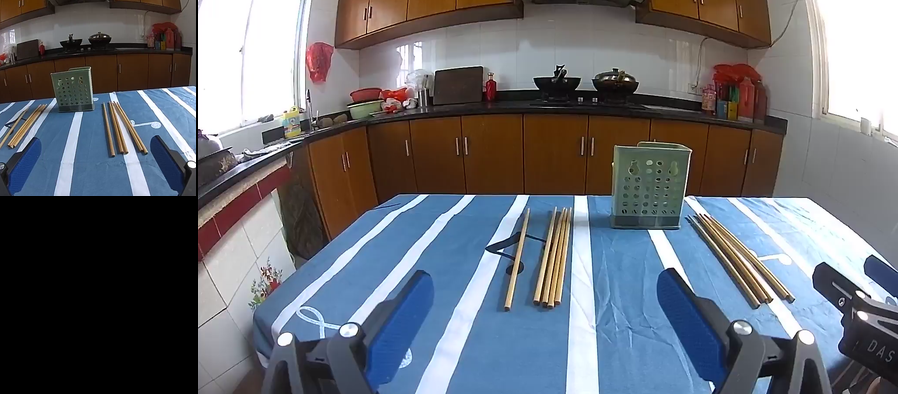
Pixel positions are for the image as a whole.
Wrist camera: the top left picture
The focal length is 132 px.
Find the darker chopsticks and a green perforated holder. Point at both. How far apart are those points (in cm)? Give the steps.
Darker chopsticks: pixel (118, 129), depth: about 33.7 cm
Green perforated holder: pixel (73, 90), depth: about 42.7 cm
Gap in the image plane: about 17.2 cm
Depth gap = 42.7 - 33.7 = 9.0 cm
Straight-line distance = sqrt(gap in the image plane^2 + depth gap^2) = sqrt(17.2^2 + 9.0^2) = 19.4 cm
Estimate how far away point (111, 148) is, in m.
0.27
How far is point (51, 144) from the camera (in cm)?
30.2
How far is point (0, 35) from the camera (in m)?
1.74
